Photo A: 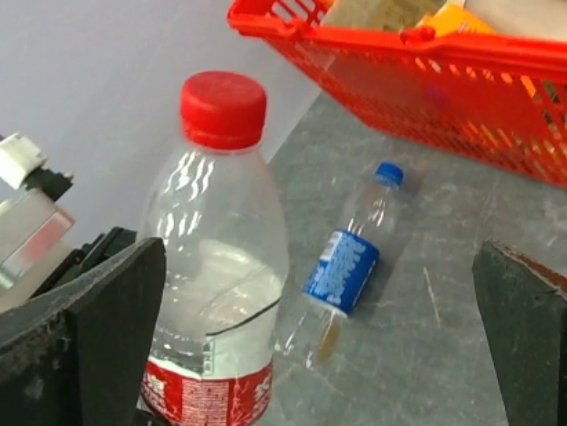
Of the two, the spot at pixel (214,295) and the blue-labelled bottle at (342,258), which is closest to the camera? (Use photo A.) The spot at pixel (214,295).
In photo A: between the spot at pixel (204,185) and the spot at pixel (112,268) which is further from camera The spot at pixel (204,185).
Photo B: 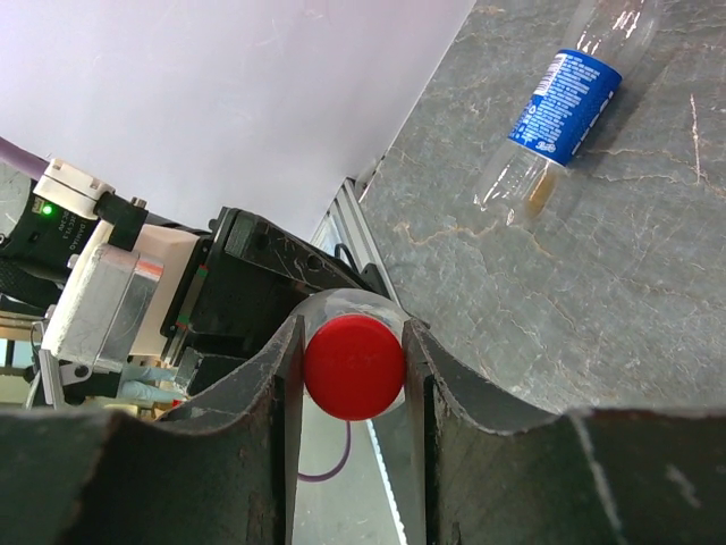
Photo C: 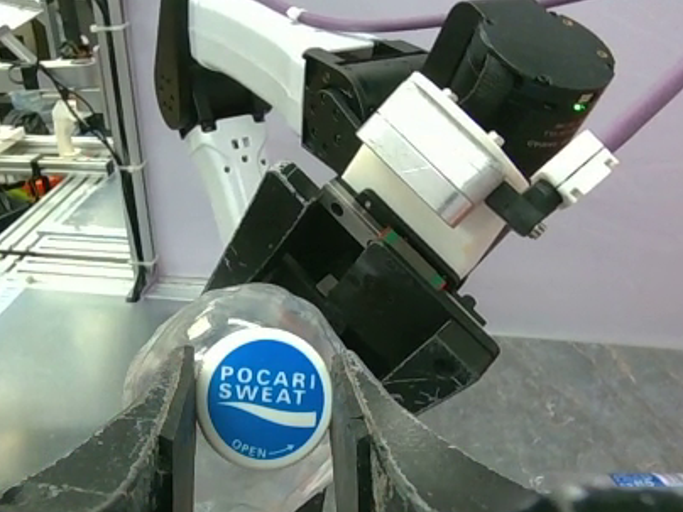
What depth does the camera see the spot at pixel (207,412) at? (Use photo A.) About 27.1 centimeters.
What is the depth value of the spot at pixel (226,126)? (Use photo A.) About 21.1 centimeters.
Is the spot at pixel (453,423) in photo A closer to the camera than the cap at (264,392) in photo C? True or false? False.
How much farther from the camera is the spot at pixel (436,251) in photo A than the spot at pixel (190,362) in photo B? 34.7 centimeters.
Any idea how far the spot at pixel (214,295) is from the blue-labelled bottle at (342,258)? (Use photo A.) About 33.3 centimeters.
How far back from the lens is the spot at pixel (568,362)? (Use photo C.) About 79.7 centimeters.
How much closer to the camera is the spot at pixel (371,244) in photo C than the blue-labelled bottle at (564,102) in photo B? 9.9 centimeters.
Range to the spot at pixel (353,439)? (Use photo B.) About 57.6 centimeters.
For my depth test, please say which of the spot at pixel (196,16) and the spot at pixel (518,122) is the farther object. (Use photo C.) The spot at pixel (196,16).
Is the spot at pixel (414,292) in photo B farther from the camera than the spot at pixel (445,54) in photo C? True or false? True.
